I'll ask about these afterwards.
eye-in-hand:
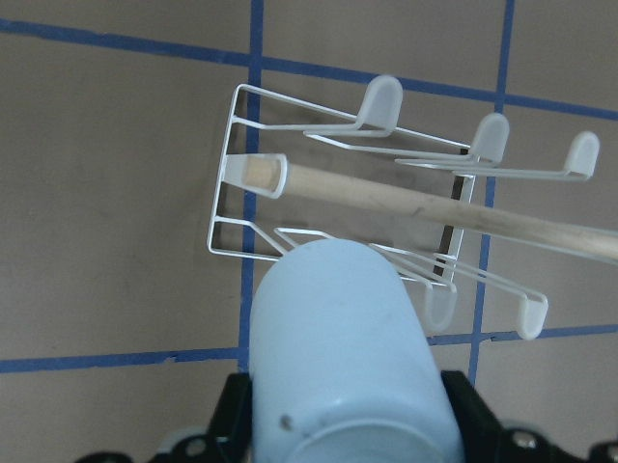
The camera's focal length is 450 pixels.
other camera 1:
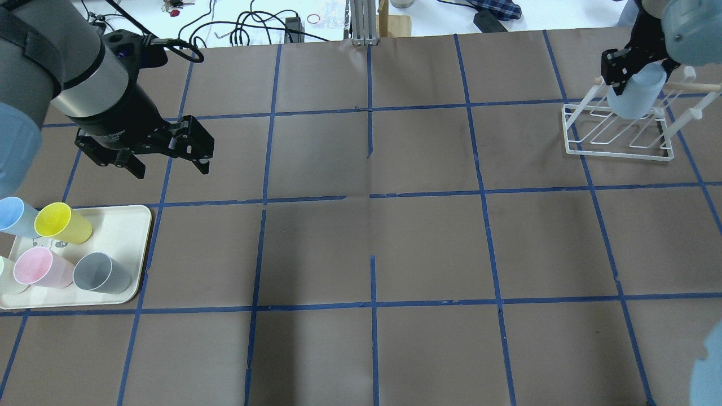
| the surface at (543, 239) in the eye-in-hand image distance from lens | 0.24 m |
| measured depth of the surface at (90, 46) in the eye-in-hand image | 0.32 m |
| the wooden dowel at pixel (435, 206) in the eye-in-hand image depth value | 0.22 m |
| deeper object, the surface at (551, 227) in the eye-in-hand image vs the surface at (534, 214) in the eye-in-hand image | The surface at (534, 214) in the eye-in-hand image |
